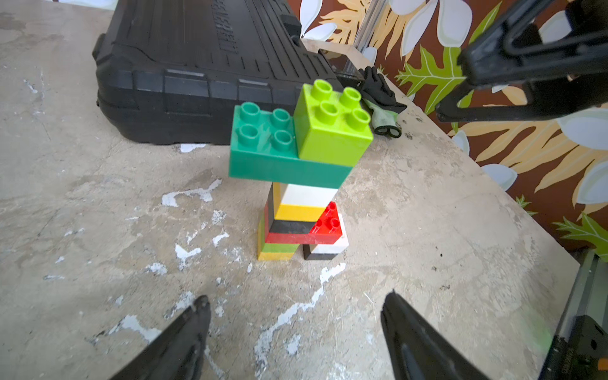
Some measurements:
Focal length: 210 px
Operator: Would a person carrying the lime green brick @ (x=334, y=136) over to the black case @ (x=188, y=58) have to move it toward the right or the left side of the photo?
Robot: left
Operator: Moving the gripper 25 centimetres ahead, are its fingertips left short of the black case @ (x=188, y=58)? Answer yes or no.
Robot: no
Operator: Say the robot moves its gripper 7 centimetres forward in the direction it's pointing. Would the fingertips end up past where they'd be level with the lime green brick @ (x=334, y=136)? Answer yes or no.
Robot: yes
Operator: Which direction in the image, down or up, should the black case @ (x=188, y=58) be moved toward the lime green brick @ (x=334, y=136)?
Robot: down
